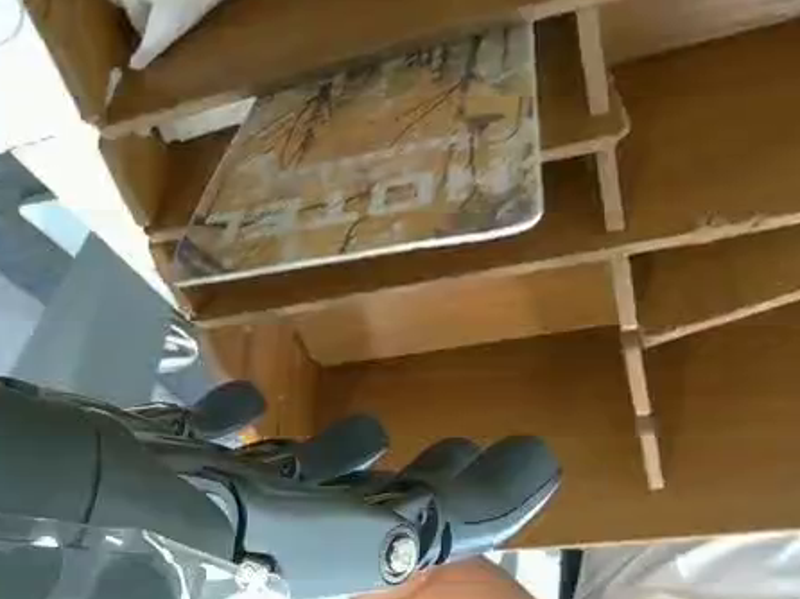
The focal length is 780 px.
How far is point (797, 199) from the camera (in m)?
0.149
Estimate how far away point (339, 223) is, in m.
0.109
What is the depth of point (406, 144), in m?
0.120
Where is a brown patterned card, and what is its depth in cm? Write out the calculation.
Pixel: (381, 164)
Edge pixels: (215, 176), (537, 127)
Span in the image = √((537 - 215)² + (176 - 127)²) = 326 px
Physical span ≈ 5.2 cm
Depth = focal length · physical span / span in the image = 780 · 5.2 / 326 = 12.4 cm
